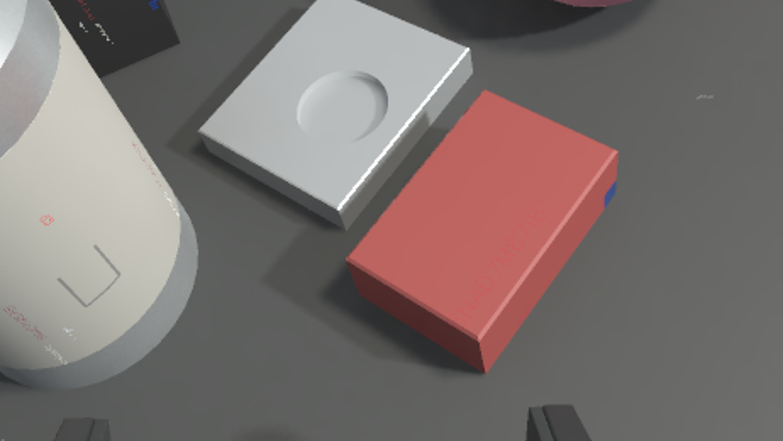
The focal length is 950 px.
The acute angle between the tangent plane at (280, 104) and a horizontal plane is 0°.
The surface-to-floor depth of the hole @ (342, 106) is 0.3 cm.
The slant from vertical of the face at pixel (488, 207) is 90°.
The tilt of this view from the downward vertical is 32°.
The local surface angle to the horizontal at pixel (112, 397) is 0°.
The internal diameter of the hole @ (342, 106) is 2.7 cm.
